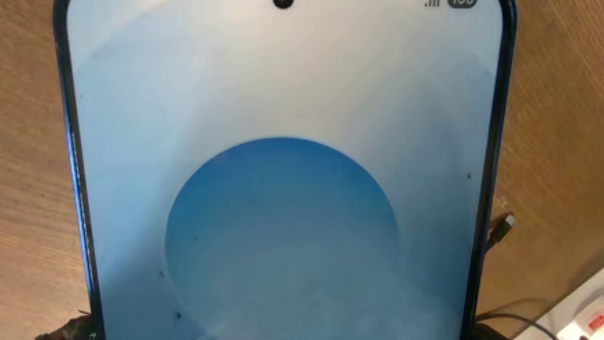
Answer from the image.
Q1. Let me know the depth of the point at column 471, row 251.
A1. The camera is 85 mm from the point at column 471, row 251.

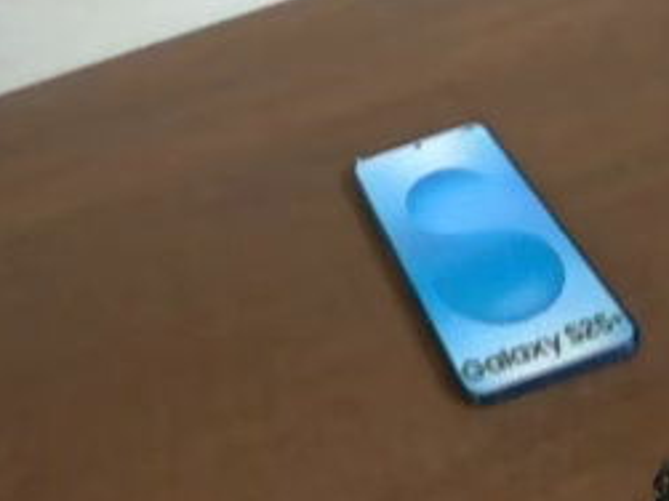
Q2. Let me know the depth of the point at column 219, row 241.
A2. The camera is 442 mm from the point at column 219, row 241.

